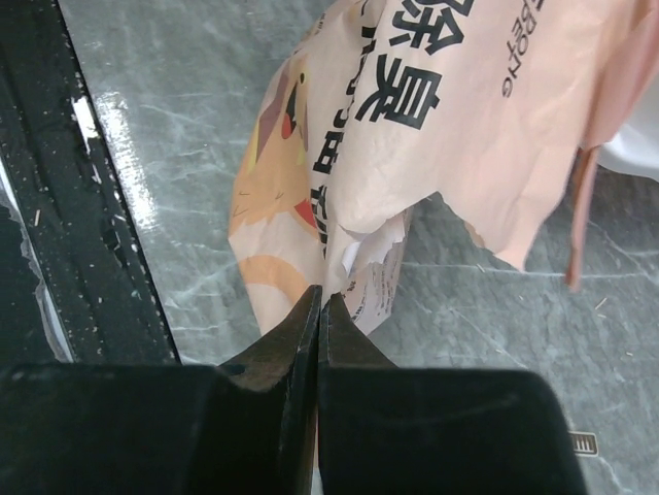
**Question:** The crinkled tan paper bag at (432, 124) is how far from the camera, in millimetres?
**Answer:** 131 mm.

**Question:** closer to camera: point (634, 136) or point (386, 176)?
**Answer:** Point (386, 176).

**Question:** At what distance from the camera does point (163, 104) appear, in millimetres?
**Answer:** 290 mm.

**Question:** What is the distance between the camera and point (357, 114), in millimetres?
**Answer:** 132 mm.

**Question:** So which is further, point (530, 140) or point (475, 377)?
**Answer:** Point (530, 140).

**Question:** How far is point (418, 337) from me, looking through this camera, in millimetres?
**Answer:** 330 mm.

